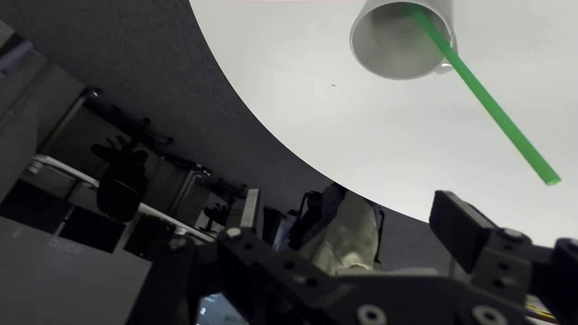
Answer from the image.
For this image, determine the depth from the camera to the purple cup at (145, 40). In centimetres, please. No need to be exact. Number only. no purple cup visible
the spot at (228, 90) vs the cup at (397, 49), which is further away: spot at (228, 90)
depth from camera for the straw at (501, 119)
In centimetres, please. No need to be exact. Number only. 21
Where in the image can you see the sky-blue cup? sky-blue cup not visible
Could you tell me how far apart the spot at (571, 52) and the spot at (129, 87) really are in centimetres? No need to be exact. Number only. 300
